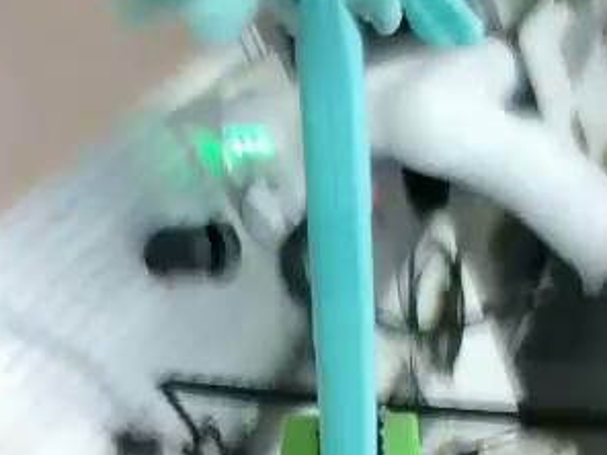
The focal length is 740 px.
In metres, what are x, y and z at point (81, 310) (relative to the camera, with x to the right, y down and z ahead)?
(-0.276, 0.100, 0.884)

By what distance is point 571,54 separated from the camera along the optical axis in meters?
2.156

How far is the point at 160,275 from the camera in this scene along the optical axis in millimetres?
968

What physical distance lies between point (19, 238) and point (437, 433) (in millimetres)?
832

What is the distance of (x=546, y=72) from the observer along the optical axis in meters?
1.999

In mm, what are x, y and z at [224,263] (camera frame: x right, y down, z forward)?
(-102, 46, 952)

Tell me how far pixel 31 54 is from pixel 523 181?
54.1 centimetres

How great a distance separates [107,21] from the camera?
2.464 feet

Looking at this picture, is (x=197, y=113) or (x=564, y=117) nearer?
(x=197, y=113)

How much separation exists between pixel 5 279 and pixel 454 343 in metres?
0.827

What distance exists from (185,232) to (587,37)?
1.858 meters

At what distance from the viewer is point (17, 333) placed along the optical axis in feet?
2.653

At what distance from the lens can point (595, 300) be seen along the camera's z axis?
3.571 meters

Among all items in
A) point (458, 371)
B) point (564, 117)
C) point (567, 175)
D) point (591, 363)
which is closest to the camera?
point (567, 175)

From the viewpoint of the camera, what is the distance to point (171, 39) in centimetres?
81.7

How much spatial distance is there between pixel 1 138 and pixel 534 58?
5.296 feet

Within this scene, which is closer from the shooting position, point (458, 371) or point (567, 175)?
point (567, 175)

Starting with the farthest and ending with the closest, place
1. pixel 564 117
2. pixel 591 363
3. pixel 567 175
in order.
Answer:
1. pixel 591 363
2. pixel 564 117
3. pixel 567 175

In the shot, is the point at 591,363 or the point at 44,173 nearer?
the point at 44,173

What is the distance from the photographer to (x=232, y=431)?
1.030m

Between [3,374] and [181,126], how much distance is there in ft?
1.376

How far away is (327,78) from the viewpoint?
0.399ft

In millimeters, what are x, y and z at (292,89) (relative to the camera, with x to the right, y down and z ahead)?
(-16, -192, 1012)
